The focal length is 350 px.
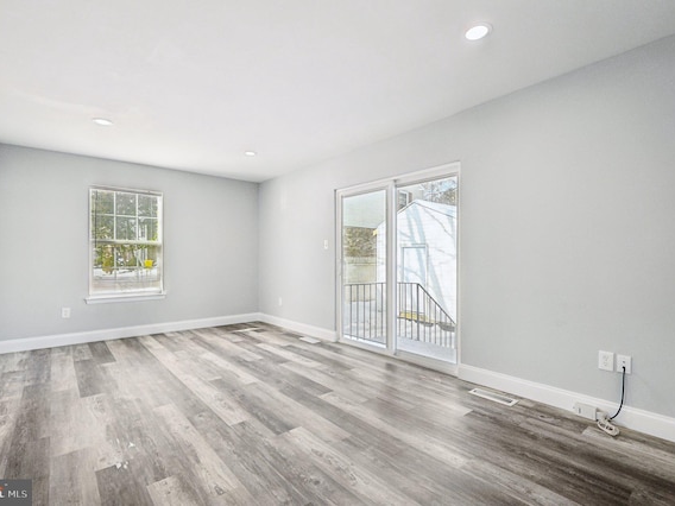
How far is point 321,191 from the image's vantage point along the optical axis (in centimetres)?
502

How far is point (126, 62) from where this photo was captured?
2.43 meters

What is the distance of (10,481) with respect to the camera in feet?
5.68

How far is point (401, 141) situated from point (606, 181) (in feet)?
6.52

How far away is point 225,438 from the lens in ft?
7.16

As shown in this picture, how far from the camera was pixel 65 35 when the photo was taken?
6.95ft

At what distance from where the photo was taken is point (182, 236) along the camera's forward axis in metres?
5.44

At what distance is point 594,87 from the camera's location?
2.54 metres

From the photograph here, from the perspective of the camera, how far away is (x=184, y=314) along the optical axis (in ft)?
17.9

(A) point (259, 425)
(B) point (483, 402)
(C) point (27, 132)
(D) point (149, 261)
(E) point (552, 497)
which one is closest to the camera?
(E) point (552, 497)

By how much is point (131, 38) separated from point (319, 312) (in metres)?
3.75

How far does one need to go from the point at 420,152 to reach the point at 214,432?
3.14 meters

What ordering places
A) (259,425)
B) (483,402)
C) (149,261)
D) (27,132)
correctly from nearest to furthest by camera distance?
(259,425) < (483,402) < (27,132) < (149,261)

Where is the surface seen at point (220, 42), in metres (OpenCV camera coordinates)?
(-0.75, -1.35, 2.22)

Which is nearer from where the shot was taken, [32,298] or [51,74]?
[51,74]

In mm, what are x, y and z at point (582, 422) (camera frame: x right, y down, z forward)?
(1689, 1169, 2447)

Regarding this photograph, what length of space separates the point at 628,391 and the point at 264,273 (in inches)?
197

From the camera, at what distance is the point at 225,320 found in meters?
5.87

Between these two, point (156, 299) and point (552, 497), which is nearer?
point (552, 497)

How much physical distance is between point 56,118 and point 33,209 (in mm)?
1599

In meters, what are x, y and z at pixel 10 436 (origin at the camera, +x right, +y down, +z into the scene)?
(-2.08, 1.17, 2.18)

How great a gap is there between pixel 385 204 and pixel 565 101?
6.53 ft

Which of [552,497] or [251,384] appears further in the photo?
[251,384]
